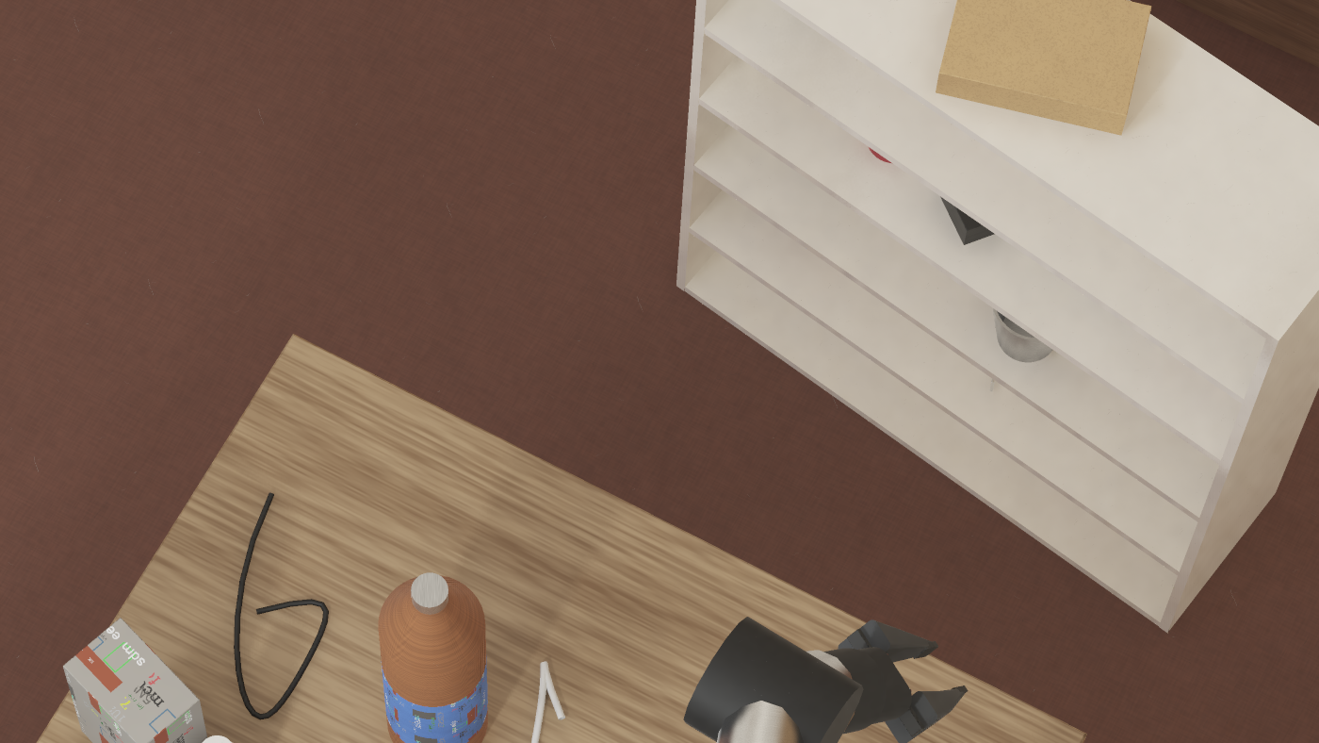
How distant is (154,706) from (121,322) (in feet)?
3.675

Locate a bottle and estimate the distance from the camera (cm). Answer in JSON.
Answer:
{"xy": [433, 662], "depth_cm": 350.5}

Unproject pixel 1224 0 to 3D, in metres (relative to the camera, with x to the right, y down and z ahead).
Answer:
(0.626, -0.411, 4.767)

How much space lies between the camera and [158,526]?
453.2cm

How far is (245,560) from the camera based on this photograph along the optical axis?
379.4 centimetres

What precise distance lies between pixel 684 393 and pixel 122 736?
1.164 m

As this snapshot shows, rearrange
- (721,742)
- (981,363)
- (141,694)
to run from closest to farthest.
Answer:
(721,742) < (141,694) < (981,363)

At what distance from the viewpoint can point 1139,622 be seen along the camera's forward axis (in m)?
4.517

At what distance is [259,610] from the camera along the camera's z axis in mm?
3775

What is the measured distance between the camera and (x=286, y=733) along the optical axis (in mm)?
3735

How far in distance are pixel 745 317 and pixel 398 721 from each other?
3.573 ft

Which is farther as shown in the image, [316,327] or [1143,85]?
[316,327]

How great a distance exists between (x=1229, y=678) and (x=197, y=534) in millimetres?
1229

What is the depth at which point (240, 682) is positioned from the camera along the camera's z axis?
374.7 centimetres

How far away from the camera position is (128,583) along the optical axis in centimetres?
450.5

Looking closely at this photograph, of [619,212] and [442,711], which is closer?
[442,711]

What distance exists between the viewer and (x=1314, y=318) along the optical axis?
3.960 meters

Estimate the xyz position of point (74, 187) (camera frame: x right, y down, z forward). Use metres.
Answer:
(-0.637, -0.201, 4.691)
